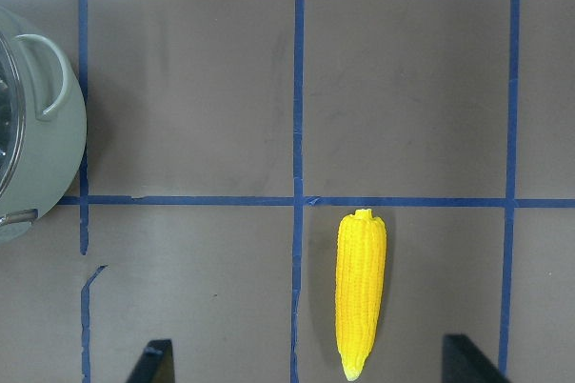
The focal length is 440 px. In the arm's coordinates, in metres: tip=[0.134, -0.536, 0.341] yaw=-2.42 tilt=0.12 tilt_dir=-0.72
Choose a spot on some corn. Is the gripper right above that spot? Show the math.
Corn: at (362, 233)
Going straight down, the gripper lands at: (290, 242)
Offset right in the image ≈ 0.073 m
Offset up in the image ≈ 0.012 m
Image right, in the arm's axes = (cos(yaw), sin(yaw)) = (cos(-2.42), sin(-2.42)) = (-0.751, -0.661)
Image up, in the arm's axes = (-sin(yaw), cos(yaw)) = (0.661, -0.751)
Move = offset right × image right + offset up × image up = 0.073 × (-0.751, -0.661) + 0.012 × (0.661, -0.751) = (-0.047, -0.057) m
Target = tip + move = (0.134, -0.536) + (-0.047, -0.057) = (0.087, -0.593) m
Length of the move = √((-0.047)² + (-0.057)²) = 0.074 m
Lined up (within 0.02 m)? 0.074 ≥ 0.02, so no
